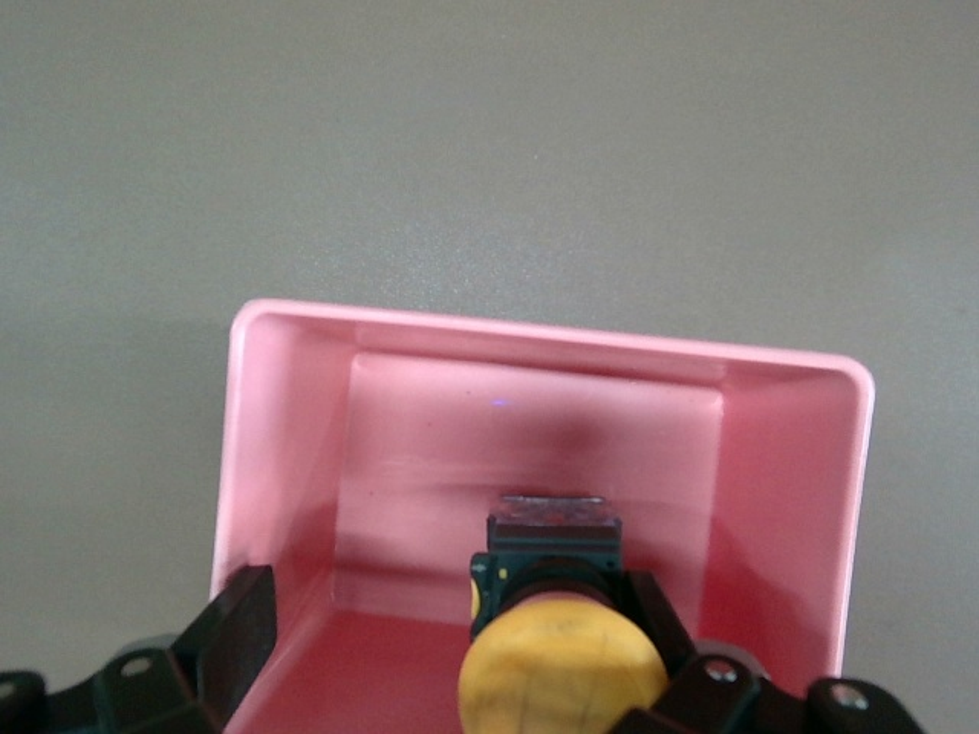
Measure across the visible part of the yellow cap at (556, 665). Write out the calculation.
Actual span ≈ 3.9 cm
Endpoints: (462, 665), (663, 665)
Apparent span = 663 - 462 = 201 px
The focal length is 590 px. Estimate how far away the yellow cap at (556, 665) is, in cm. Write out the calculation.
Distance from the camera = focal length × actual span / apparent span = 590 × 3.9 / 201 = 11.4 cm
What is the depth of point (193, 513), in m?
0.207
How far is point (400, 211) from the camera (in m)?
0.202
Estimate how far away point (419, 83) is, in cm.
20.1
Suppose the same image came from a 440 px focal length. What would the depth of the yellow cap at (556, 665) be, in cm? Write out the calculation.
Distance from the camera = focal length × actual span / apparent span = 440 × 3.9 / 201 = 8.5 cm
